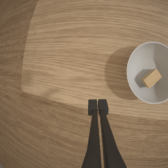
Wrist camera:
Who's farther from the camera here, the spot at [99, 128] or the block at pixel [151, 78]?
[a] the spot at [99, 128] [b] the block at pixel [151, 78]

a

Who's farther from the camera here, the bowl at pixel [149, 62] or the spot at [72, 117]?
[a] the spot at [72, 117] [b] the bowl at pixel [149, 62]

a

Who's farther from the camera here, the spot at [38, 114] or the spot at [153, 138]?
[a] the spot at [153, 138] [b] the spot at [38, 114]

b

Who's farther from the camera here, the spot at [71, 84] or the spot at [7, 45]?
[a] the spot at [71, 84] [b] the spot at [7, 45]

b

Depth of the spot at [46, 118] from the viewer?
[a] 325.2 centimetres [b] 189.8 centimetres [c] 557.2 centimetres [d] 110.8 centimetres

d

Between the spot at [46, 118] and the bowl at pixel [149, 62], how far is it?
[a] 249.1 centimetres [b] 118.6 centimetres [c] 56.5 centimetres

b

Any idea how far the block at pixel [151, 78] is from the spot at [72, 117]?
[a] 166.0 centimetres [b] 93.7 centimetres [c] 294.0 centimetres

b

